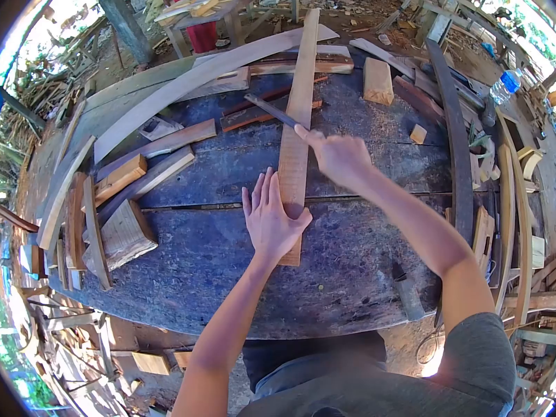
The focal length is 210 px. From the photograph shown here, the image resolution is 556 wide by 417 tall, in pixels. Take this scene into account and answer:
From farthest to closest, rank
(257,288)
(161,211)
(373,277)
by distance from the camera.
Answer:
1. (161,211)
2. (373,277)
3. (257,288)

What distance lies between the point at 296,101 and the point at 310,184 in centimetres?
18.4

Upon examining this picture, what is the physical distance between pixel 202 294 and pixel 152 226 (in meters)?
0.187

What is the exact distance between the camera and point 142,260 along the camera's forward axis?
15.73 inches

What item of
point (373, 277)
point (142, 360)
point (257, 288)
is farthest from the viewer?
point (142, 360)

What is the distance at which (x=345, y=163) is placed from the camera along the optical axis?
335mm

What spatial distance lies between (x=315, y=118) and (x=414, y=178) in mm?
263

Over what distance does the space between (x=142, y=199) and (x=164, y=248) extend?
137mm

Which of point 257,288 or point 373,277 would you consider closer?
point 257,288

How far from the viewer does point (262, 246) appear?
1.148 ft

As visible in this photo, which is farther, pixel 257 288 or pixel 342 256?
pixel 342 256

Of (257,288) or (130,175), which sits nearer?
(257,288)

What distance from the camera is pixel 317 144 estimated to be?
36.2 centimetres

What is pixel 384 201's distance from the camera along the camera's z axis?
303mm

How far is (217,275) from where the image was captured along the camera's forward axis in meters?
0.389

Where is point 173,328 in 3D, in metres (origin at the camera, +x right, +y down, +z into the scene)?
(-0.229, 0.259, 0.370)

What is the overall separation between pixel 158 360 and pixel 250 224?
1.212 meters

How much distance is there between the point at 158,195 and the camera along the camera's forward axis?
1.408 feet

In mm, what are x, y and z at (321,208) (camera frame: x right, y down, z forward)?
(84, 1, 404)

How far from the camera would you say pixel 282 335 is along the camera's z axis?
35.9 cm

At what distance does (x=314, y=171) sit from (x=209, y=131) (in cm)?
24.9

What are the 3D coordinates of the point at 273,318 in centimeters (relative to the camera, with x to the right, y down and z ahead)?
(-1.0, 20.8, 36.7)

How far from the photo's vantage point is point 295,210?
0.379 meters
